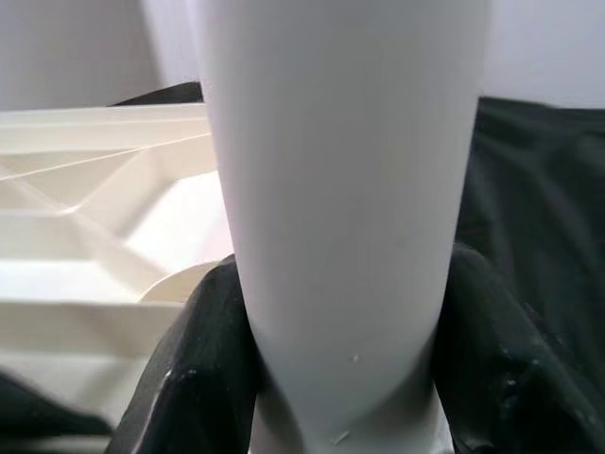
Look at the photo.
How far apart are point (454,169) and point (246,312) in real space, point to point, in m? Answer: 0.040
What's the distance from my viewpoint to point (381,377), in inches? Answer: 2.4
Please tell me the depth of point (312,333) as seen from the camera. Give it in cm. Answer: 5.7
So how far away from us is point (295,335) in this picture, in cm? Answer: 5.8
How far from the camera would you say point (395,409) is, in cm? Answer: 6.5
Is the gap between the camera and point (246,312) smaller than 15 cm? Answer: Yep.
